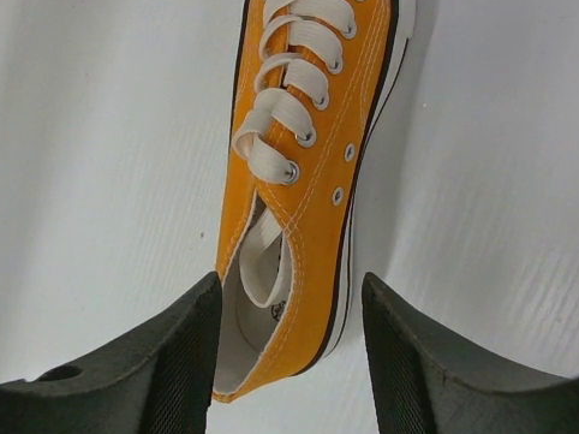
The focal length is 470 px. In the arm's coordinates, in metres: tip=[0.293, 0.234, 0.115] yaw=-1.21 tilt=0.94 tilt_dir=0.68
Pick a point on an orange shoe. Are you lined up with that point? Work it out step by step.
Orange shoe: at (328, 18)
Going straight down, the gripper lands at: (347, 266)
Offset right in the picture ≈ 0.000 m
Offset up in the picture ≈ 0.101 m
Picture right, in the arm's axes = (cos(yaw), sin(yaw)) = (cos(-1.21), sin(-1.21)) = (0.353, -0.936)
Picture up, in the arm's axes = (-sin(yaw), cos(yaw)) = (0.936, 0.353)
Move = offset right × picture right + offset up × picture up = 0.000 × (0.353, -0.936) + 0.101 × (0.936, 0.353) = (0.095, 0.036) m
New position = tip + move = (0.293, 0.234) + (0.095, 0.036) = (0.388, 0.270) m
Distance to move = √(0.095² + 0.036²) = 0.102 m
Lined up (within 0.02 m)? 0.102 ≥ 0.02, so no
